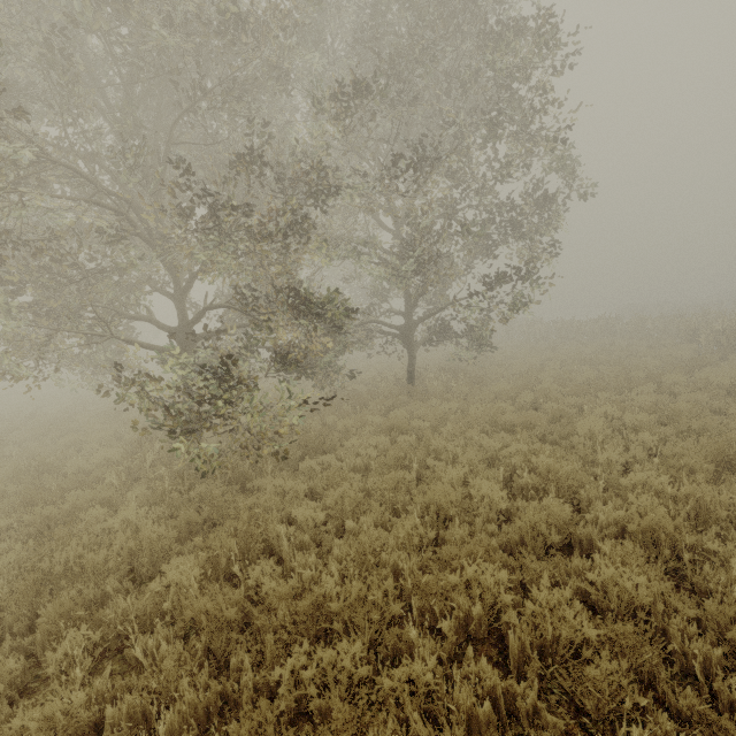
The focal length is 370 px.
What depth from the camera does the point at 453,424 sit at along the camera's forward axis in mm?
9250

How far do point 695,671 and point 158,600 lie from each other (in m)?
5.30

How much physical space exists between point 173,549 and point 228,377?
2.56 meters

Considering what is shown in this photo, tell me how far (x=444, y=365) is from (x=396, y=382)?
4258 mm

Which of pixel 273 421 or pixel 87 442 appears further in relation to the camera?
pixel 87 442

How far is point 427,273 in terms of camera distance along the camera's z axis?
10.1m

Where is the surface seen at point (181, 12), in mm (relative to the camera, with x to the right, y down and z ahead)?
(-3400, -6476, 6695)

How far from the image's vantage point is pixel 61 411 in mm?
15188

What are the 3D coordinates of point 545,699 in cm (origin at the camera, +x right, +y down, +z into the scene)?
(146, 273, 302)

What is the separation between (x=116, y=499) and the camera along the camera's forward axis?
6.70 meters

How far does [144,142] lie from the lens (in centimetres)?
686

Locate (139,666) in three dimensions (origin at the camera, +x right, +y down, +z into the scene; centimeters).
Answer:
(-231, 302, 372)

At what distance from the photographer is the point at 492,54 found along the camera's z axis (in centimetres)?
859

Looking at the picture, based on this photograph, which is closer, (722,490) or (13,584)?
(13,584)

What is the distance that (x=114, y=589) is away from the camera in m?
4.57

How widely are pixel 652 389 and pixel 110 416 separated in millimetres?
18325

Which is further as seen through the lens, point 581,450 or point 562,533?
point 581,450

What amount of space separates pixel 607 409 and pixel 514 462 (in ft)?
12.3

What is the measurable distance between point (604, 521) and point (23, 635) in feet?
23.3

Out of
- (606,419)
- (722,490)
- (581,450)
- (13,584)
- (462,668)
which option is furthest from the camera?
(606,419)

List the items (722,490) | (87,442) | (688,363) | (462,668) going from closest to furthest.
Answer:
(462,668) < (722,490) < (87,442) < (688,363)

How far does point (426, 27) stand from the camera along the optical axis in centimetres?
869

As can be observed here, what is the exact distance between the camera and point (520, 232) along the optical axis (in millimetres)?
12102
